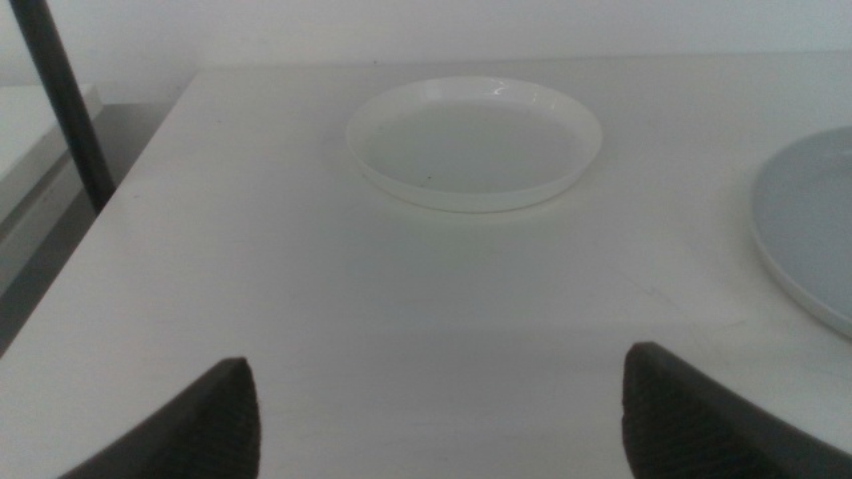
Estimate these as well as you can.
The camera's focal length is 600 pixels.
- Which direction and how far sideways to align the fingertips with the grey bowl seen at (x=812, y=240)? A rough figure will do.
- 22 cm to the right, roughly.
- Let me know the depth of the grey bowl seen at (x=812, y=240). A rough figure will do.
- Its depth is about 35 cm.
